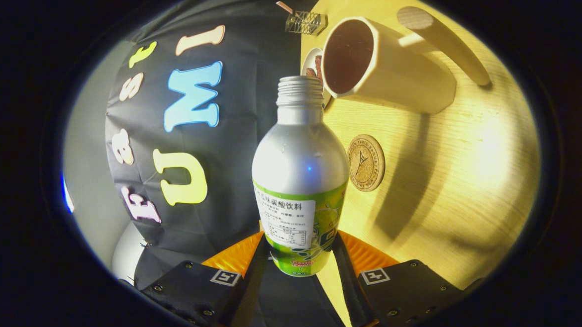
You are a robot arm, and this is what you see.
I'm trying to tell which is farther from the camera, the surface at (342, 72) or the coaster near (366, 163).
coaster near (366, 163)
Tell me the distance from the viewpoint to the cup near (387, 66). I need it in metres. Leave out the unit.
0.064
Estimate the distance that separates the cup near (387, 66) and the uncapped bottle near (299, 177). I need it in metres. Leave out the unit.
0.088
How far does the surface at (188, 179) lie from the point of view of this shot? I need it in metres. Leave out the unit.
0.638
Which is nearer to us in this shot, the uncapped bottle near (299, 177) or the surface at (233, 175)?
uncapped bottle near (299, 177)
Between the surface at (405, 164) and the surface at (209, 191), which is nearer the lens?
surface at (405, 164)
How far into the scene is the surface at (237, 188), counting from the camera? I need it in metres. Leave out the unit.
0.675
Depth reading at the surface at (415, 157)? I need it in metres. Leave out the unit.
0.150
